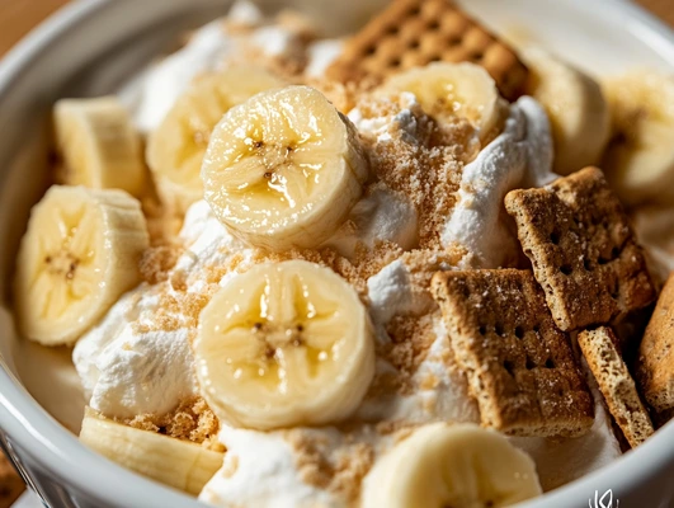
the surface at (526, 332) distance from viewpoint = 0.230 metres
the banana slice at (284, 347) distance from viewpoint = 0.221 metres
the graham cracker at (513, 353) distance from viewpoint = 0.225 metres
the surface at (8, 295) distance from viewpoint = 0.268 metres
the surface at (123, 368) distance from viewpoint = 0.236 metres
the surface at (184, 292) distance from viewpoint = 0.246 metres
